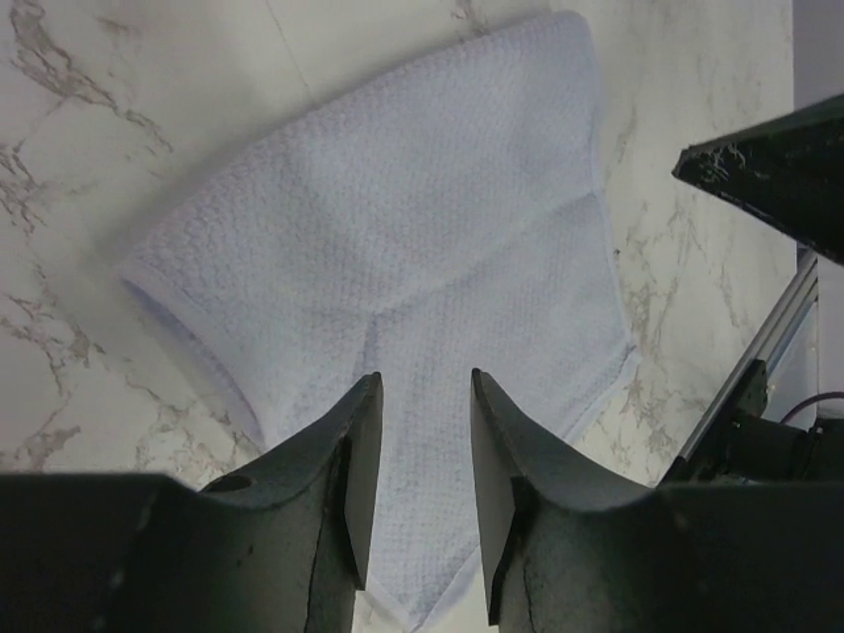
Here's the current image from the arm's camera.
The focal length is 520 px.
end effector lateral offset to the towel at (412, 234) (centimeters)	left by 0.6
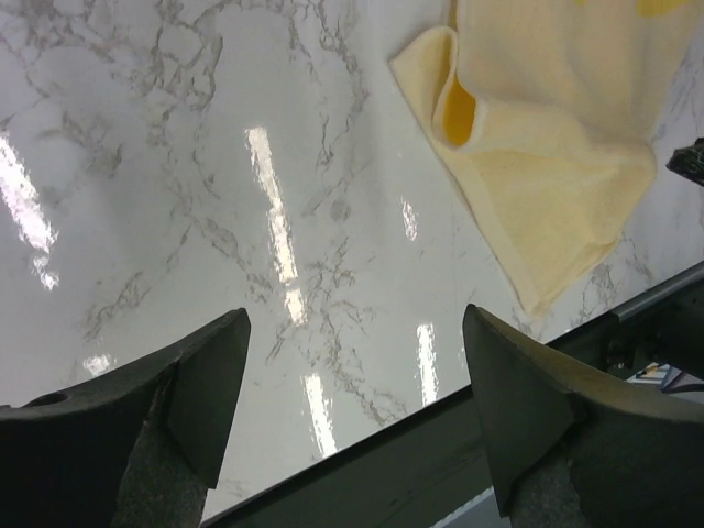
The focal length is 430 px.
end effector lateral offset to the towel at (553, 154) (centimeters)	right by 13.2
